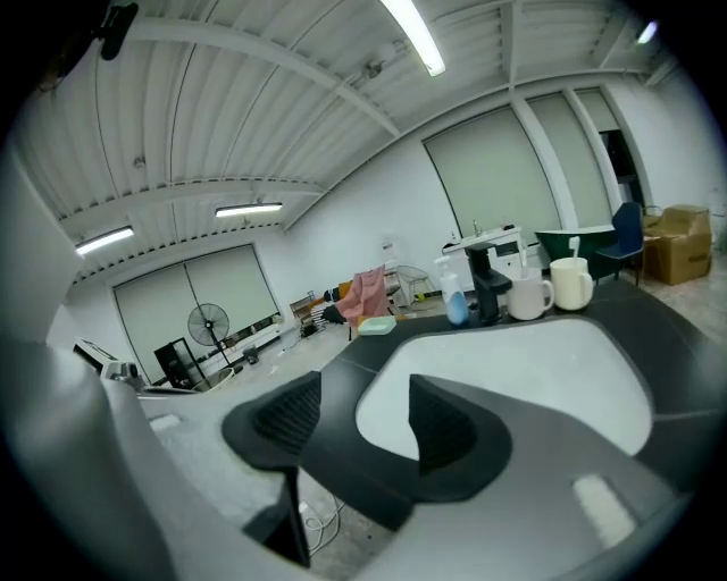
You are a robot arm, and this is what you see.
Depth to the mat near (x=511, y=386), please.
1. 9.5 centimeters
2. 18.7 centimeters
2. 18.7 centimeters

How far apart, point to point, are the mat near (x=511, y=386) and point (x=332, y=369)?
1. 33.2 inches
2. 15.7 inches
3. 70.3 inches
2. 15.7 inches

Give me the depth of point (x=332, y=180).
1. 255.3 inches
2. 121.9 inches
2. 121.9 inches

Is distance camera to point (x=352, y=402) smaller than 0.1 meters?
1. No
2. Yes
1. No

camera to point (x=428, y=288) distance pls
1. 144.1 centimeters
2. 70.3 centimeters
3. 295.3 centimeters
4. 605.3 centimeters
3. 295.3 centimeters

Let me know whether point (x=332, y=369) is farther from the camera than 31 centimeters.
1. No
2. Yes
2. Yes

